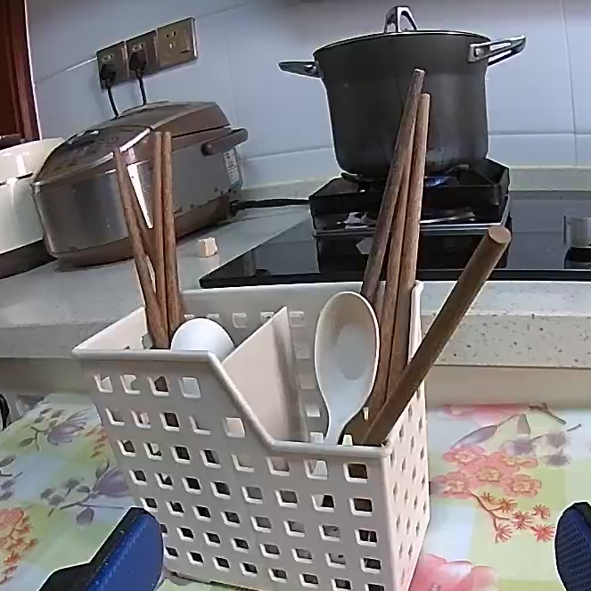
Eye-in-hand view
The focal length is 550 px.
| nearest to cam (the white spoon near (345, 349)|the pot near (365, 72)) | The white spoon |
